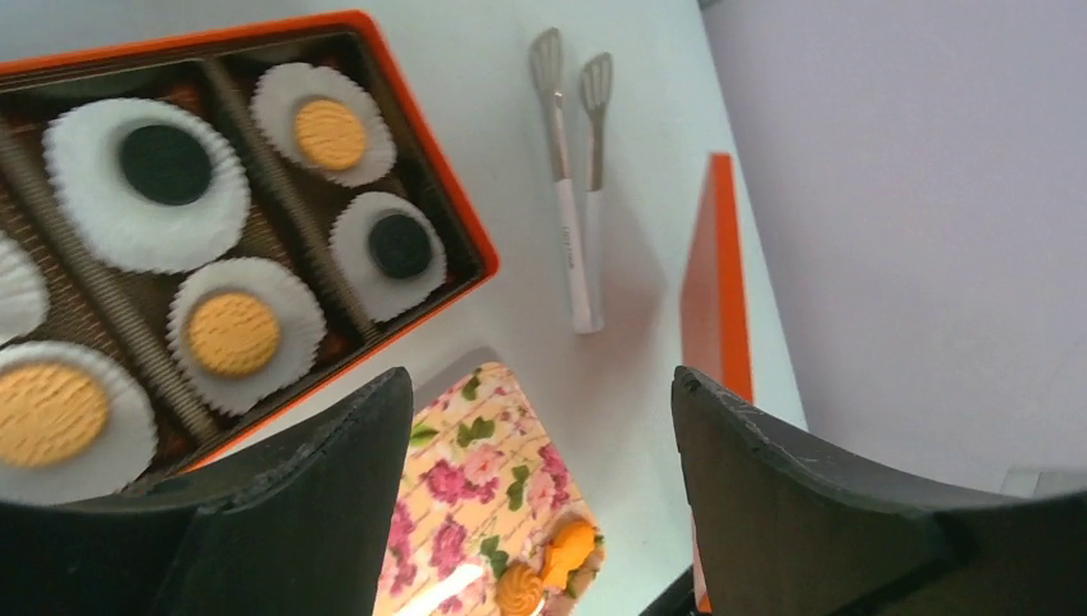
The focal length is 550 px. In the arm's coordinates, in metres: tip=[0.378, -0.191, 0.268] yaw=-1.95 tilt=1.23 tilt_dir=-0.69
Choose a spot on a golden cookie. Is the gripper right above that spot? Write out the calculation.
Golden cookie: at (54, 403)
Where the gripper would land: (280, 412)
Gap right in the picture: about -0.105 m
Gap up in the picture: about 0.001 m
Picture right, in the arm's axes = (cos(yaw), sin(yaw)) = (cos(-1.95), sin(-1.95)) = (-0.370, -0.929)
Picture up, in the arm's axes = (-sin(yaw), cos(yaw)) = (0.929, -0.370)
Move = gap right * picture right + gap up * picture up = -0.105 * (-0.370, -0.929) + 0.001 * (0.929, -0.370) = (0.040, 0.097) m
Goal = tip + move = (0.378, -0.191) + (0.040, 0.097) = (0.418, -0.094) m
Distance to move = sqrt(0.040^2 + 0.097^2) = 0.105 m
Lined up (within 0.02 m)? 0.105 >= 0.02, so no
